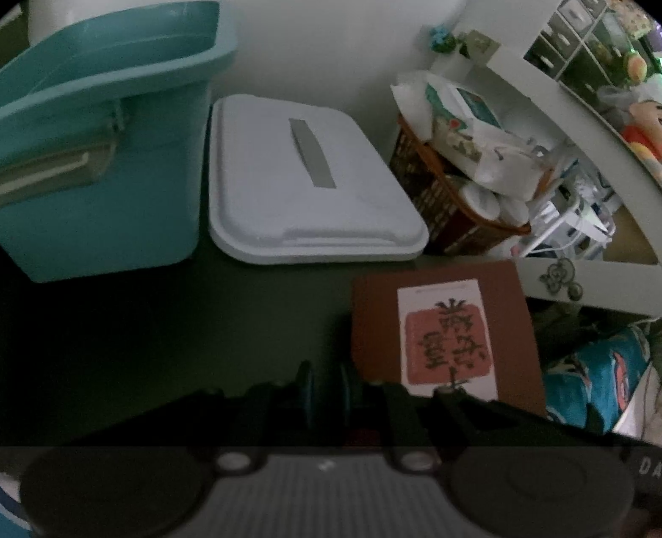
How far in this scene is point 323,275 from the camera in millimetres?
243

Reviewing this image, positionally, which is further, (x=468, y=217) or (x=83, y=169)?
(x=468, y=217)

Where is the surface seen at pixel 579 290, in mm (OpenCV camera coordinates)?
(218, 14, 210)

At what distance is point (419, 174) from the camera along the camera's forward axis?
36.2 cm

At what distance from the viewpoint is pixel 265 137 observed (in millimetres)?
298

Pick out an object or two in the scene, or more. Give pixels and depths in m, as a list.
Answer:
- red-brown basket [438, 194]: 0.329 m

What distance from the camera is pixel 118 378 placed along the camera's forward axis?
15.0 cm

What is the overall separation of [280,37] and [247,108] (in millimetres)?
132

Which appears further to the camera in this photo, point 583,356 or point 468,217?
point 583,356

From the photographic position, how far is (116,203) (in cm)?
13.8

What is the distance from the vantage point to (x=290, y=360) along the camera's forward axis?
0.196 meters

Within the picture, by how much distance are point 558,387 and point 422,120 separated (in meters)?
0.380

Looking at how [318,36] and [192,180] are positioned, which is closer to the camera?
[192,180]

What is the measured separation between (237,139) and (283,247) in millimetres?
137

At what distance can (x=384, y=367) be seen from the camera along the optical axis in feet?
0.549

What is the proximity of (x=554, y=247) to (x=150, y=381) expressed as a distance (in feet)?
2.986

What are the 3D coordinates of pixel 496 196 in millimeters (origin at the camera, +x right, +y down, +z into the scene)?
(186, -85, 311)

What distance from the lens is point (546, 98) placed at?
0.745 feet
